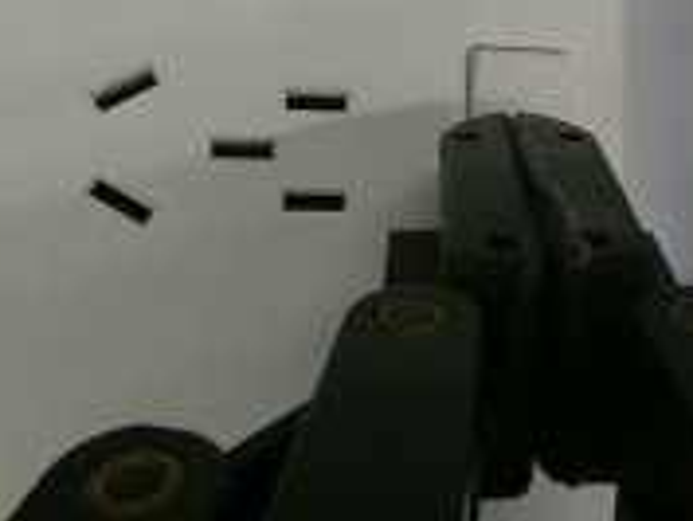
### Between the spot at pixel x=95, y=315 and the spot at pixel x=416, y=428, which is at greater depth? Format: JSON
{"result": "spot at pixel x=95, y=315"}

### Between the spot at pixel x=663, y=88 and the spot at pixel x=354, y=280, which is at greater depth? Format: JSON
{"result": "spot at pixel x=663, y=88"}

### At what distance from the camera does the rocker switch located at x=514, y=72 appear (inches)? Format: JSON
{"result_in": 4.3}

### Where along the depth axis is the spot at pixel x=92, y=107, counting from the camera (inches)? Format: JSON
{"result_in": 4.2}

